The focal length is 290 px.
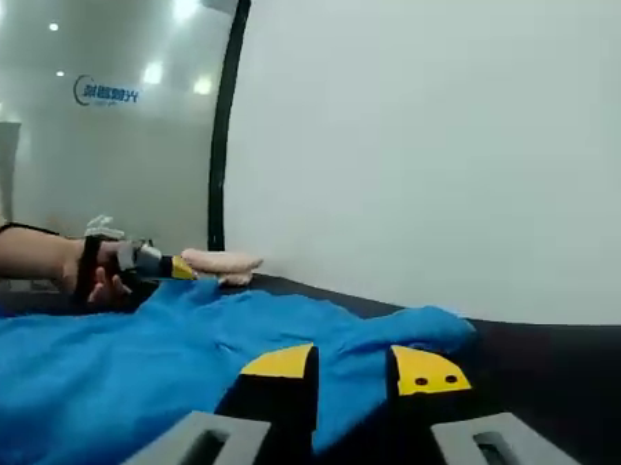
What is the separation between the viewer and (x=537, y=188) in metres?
0.258

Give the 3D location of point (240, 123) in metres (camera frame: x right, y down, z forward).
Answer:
(-0.229, -0.338, 0.857)

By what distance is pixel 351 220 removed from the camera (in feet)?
1.650

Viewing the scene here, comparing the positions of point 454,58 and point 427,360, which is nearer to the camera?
point 427,360

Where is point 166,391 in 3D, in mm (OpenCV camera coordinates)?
(-95, 100, 147)

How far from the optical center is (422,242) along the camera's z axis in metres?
0.394

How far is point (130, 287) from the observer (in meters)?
0.361

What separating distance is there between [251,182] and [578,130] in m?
0.743

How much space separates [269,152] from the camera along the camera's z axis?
71.4 cm

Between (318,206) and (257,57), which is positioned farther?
(257,57)

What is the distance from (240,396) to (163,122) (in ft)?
3.196

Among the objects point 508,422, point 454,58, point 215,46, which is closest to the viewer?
point 508,422

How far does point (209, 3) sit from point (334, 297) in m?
1.166

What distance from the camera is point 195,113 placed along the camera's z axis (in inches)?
35.15

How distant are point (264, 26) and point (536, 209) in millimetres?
946

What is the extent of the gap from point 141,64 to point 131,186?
41.3 centimetres

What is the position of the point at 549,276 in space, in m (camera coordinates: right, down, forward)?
(0.274, 0.058, 0.250)

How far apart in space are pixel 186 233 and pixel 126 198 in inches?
9.54

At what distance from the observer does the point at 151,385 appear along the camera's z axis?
0.149 metres

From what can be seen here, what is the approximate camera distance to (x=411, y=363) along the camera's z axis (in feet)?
0.300

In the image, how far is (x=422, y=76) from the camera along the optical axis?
37.2 centimetres

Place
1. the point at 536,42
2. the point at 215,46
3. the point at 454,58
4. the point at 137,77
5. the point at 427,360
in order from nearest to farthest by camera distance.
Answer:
1. the point at 427,360
2. the point at 536,42
3. the point at 454,58
4. the point at 137,77
5. the point at 215,46

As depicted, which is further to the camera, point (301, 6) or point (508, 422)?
point (301, 6)
